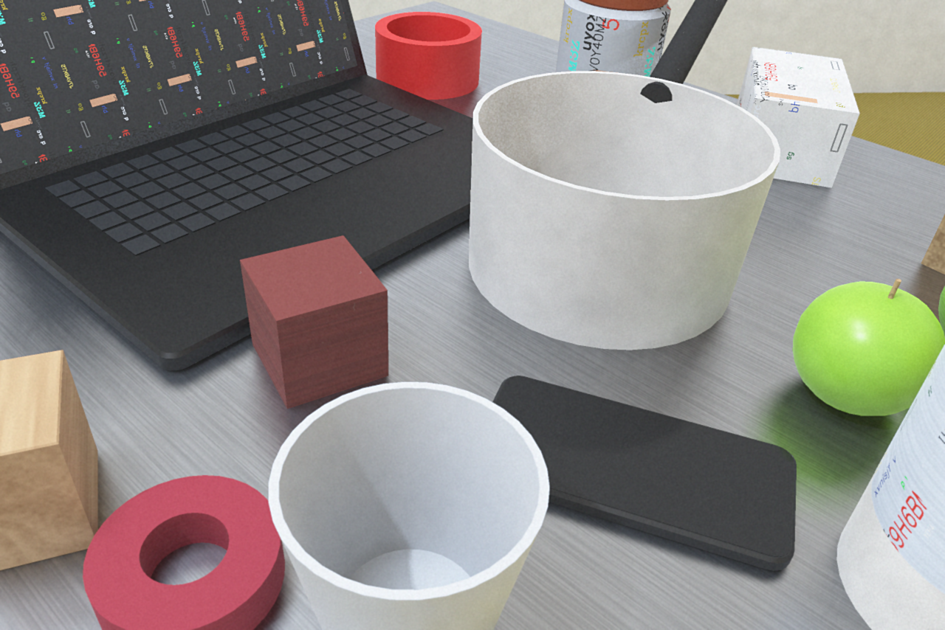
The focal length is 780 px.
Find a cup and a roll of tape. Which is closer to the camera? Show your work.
Cup: pixel (408, 507), depth: about 30.3 cm
Roll of tape: pixel (429, 59), depth: about 67.4 cm
Comparison: 30.3 < 67.4
Closer: cup
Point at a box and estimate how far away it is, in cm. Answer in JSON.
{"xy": [802, 111], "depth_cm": 57.2}
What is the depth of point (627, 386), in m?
0.405
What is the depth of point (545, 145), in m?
0.523
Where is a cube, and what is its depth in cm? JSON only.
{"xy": [317, 319], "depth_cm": 35.7}
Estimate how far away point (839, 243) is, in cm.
53.3
